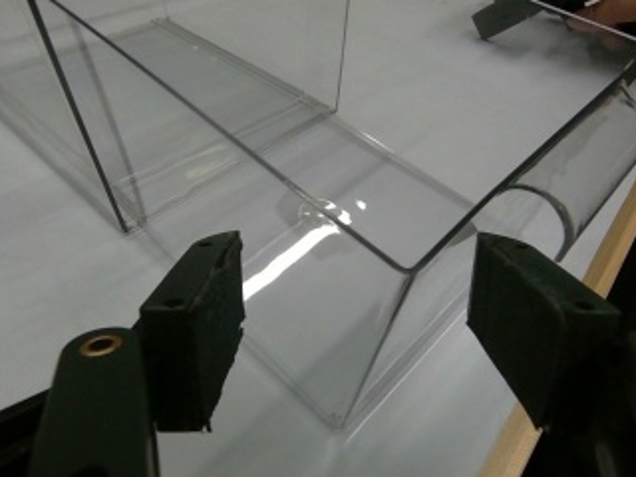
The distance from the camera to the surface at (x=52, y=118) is 18 cm.
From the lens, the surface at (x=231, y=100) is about 29 cm away.
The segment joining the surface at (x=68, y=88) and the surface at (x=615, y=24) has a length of 39 cm.
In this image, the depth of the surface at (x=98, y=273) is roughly 19 cm.
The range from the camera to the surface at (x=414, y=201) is 23 cm.
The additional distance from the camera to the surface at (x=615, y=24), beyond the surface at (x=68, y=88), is 19 cm.
